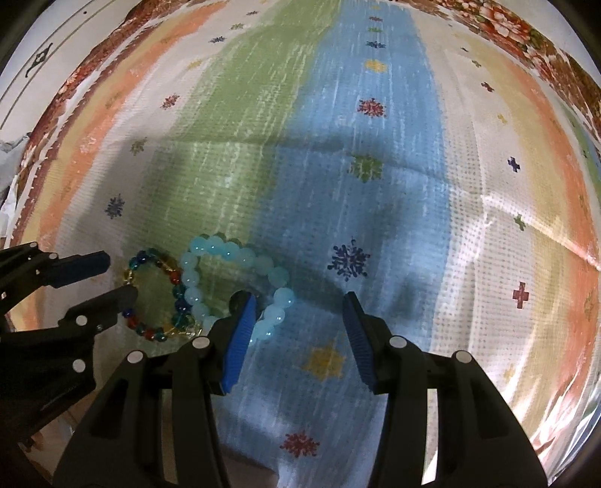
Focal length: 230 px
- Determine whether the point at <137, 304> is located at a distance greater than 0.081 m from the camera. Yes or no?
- yes
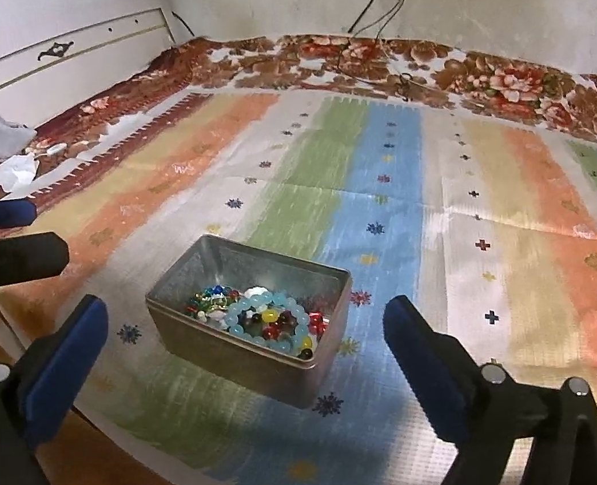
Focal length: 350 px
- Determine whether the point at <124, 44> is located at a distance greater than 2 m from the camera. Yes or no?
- no
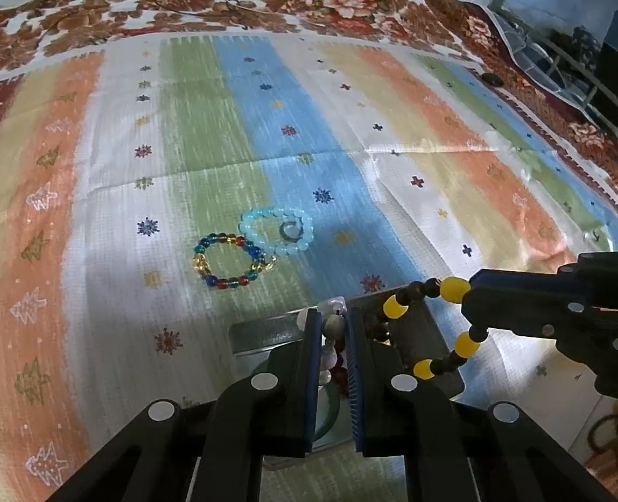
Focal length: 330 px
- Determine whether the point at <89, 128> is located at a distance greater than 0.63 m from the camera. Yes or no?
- no
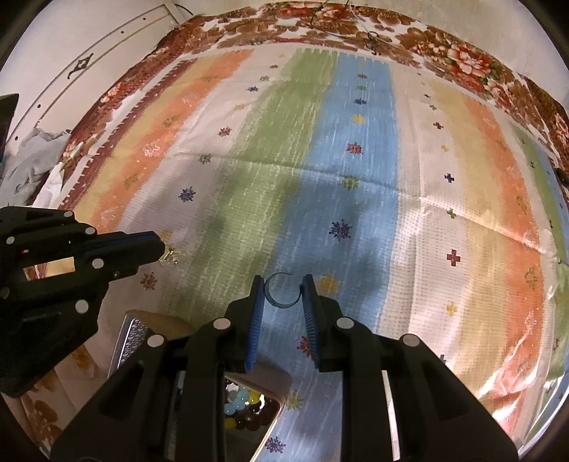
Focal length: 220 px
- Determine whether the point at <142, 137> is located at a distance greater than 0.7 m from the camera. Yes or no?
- no
